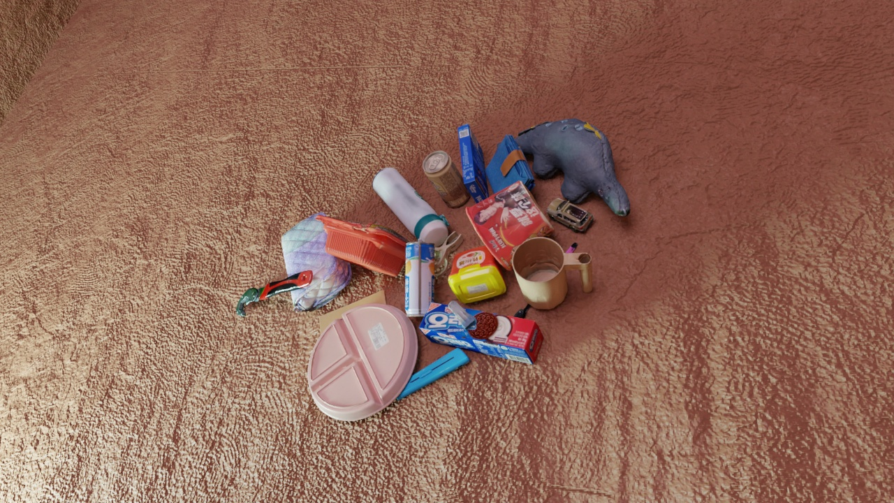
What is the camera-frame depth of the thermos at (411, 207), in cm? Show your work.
Edge pixels: (375, 174), (444, 242)
Actual size across the view ≈ 19.7 cm
Size in pixels = √((444 − 375)² + (242 − 174)²) = 97 px
Focal length ≈ 640 px
Distance = focal length × actual size / size in pixels = 640 × 19.7 / 97 = 130.0 cm
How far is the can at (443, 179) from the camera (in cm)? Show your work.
Edge pixels: (430, 153), (464, 204)
Actual size across the view ≈ 12.2 cm
Size in pixels = √((464 − 430)² + (204 − 153)²) = 61 px
Distance = focal length × actual size / size in pixels = 640 × 12.2 / 61 = 128.0 cm
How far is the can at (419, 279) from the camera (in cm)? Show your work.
Edge pixels: (419, 242), (417, 317)
Actual size across the view ≈ 13.7 cm
Size in pixels = √((419 − 417)² + (317 − 242)²) = 75 px
Distance = focal length × actual size / size in pixels = 640 × 13.7 / 75 = 116.9 cm
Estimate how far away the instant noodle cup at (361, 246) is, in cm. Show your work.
Edge pixels: (316, 218), (405, 248)
Actual size across the view ≈ 18.0 cm
Size in pixels = √((405 − 316)² + (248 − 218)²) = 94 px
Distance = focal length × actual size / size in pixels = 640 × 18.0 / 94 = 122.6 cm
